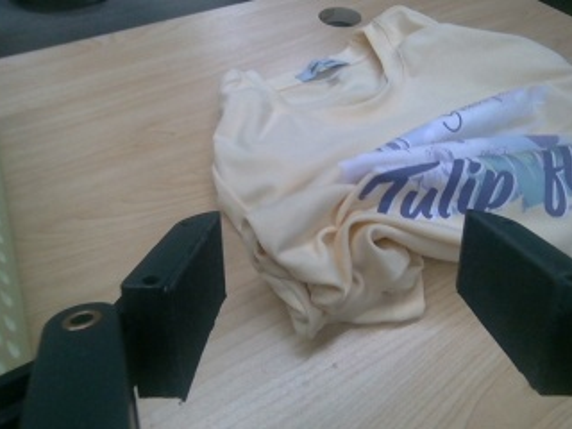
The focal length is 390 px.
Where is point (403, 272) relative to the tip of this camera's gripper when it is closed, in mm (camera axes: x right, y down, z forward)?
(46, 22, 83)

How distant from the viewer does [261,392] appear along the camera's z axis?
0.197 m

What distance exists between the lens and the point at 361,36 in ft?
1.297

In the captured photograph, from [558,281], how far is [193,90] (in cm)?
34.1

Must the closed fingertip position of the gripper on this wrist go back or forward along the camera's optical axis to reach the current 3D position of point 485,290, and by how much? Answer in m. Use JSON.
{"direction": "back", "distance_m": 0.028}

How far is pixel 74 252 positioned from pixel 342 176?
0.572ft

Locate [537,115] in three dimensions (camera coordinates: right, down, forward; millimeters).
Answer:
(199, -79, 297)

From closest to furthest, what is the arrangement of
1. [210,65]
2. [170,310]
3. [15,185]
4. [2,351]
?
[170,310], [2,351], [15,185], [210,65]

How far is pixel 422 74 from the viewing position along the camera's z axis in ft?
1.119

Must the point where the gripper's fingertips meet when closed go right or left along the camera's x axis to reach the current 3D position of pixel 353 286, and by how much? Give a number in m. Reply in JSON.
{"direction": "right", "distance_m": 0.020}

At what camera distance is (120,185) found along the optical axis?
0.935ft

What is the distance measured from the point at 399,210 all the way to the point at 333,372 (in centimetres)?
9.2

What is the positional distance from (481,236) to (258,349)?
0.153 meters

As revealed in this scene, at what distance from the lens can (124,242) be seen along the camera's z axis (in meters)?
0.254

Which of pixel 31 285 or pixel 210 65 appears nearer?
pixel 31 285

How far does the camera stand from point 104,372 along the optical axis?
0.178 ft

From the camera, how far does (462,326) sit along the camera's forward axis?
21.6 cm

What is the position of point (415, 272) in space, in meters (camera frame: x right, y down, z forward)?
(0.074, 0.033, 0.217)

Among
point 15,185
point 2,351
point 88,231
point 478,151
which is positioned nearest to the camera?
point 2,351

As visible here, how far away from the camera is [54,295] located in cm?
23.1

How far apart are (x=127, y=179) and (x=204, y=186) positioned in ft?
0.187

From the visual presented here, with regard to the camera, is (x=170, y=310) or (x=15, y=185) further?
(x=15, y=185)

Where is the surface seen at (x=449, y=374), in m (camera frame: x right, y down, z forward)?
(0.087, 0.085, 0.200)

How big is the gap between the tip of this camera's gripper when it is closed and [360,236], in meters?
0.083

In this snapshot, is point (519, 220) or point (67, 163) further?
point (67, 163)

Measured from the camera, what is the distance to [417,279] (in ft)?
0.725

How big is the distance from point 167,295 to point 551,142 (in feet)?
0.953
